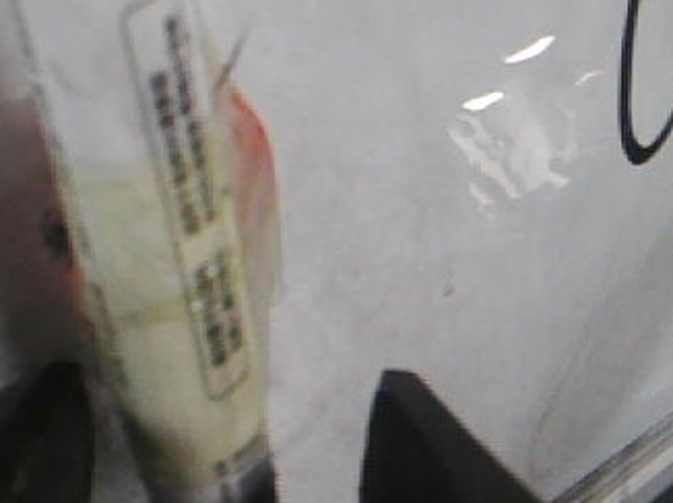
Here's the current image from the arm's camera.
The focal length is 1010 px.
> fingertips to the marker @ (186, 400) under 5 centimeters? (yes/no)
yes
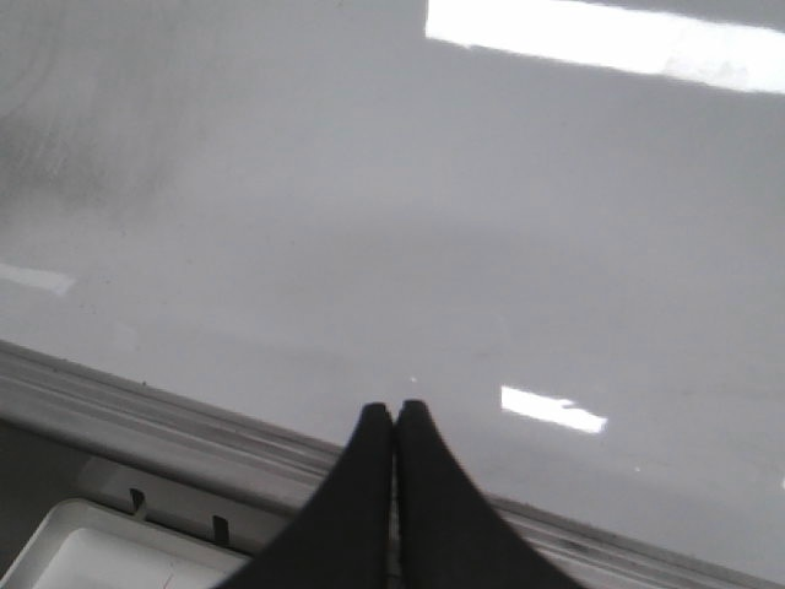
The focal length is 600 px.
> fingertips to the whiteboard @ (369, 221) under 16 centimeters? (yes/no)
yes
